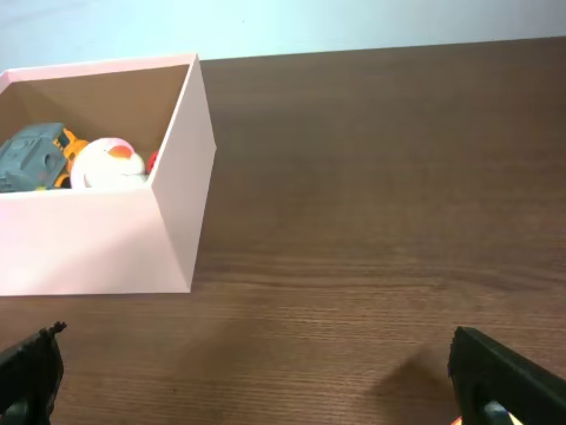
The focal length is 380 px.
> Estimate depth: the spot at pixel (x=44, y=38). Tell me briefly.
Roughly 55.8cm from the viewpoint.
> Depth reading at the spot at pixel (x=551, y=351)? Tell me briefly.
About 24.0cm.
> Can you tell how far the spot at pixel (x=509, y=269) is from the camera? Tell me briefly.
Somewhere near 28.2cm.
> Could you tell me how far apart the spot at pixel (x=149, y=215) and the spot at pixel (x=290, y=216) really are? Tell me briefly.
~13.7cm
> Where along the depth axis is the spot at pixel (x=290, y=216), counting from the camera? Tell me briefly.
The depth is 32.7cm.
